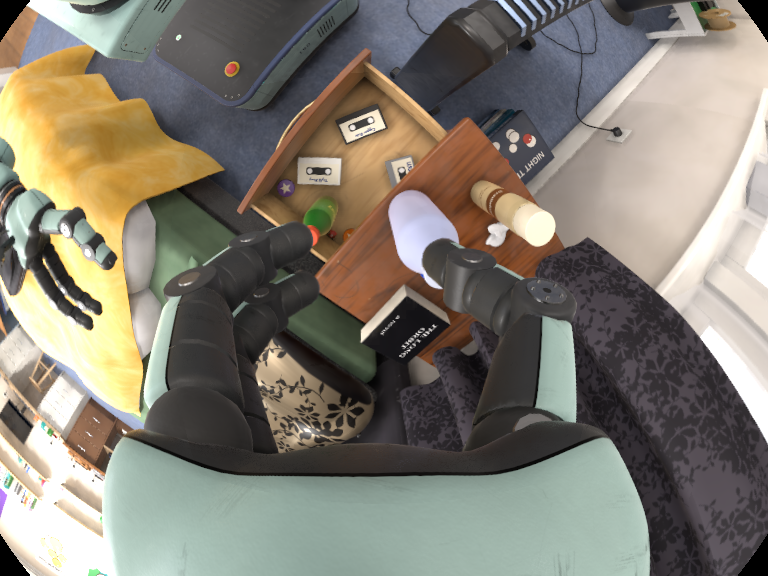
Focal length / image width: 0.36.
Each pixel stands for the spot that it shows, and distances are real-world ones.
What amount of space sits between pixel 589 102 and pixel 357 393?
1.45 metres

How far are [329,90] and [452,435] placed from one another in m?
0.72

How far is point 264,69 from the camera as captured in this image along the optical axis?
0.53m

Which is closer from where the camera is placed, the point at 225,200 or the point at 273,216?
the point at 273,216

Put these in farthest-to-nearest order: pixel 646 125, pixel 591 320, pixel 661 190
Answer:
1. pixel 646 125
2. pixel 661 190
3. pixel 591 320

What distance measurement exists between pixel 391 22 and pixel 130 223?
1.01 m

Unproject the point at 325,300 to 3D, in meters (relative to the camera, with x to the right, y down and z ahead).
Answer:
(-0.186, 0.040, 0.858)

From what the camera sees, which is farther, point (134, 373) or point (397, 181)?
point (134, 373)

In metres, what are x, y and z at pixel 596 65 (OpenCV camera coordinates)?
(0.944, -0.988, 0.662)

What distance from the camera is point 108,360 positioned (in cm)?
57.6

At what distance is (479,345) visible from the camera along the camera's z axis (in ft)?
1.77

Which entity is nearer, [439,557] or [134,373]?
[439,557]

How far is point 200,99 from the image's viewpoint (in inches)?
28.34

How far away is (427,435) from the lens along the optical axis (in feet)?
1.81

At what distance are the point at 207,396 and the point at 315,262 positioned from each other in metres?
0.98

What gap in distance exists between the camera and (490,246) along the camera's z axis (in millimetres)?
519

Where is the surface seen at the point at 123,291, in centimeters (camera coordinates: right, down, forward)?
(-67.3, 0.9, 48.4)

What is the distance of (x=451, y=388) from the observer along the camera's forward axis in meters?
0.52

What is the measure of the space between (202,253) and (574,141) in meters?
1.32

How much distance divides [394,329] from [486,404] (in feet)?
1.64

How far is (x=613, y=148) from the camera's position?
24.75 inches

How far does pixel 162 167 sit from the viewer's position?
0.55 m

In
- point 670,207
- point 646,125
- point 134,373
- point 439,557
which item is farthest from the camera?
point 134,373
